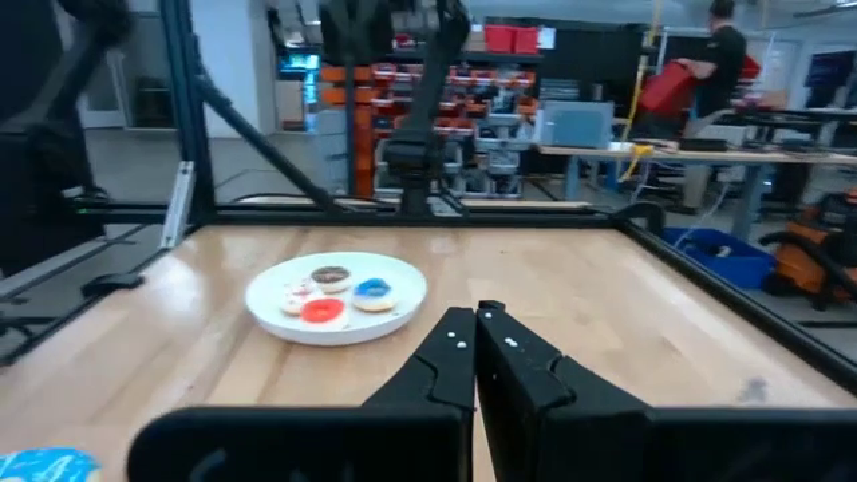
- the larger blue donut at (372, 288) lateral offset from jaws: Left 74 mm
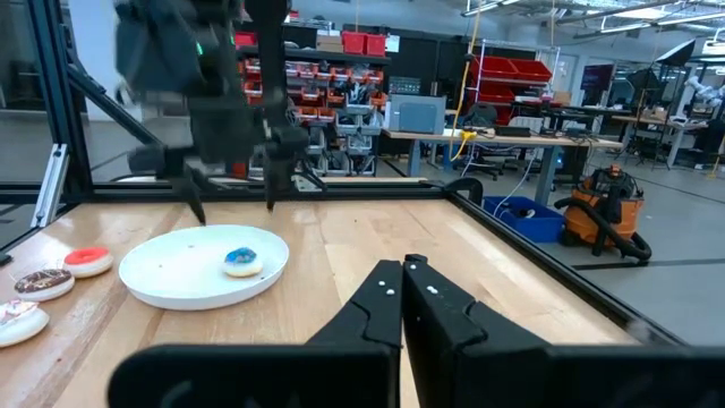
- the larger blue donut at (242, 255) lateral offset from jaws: Left 162 mm
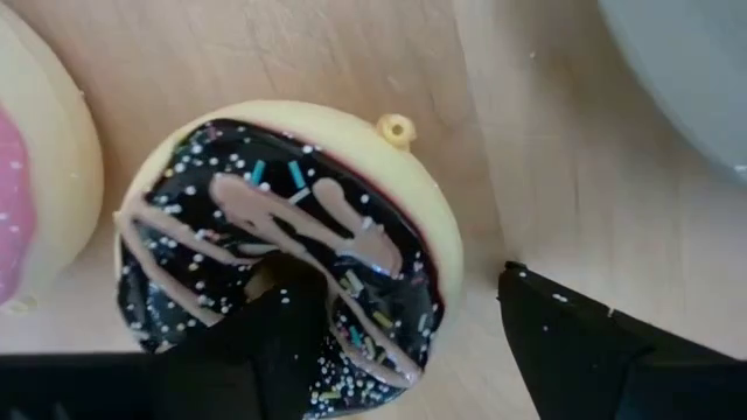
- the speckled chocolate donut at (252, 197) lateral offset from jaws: Left 36 mm
